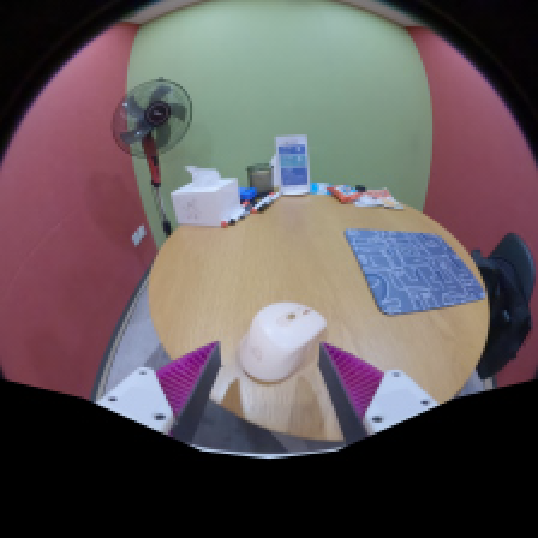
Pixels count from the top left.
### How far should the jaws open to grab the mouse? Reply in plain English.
In reality, the mouse is 6.3 cm wide.

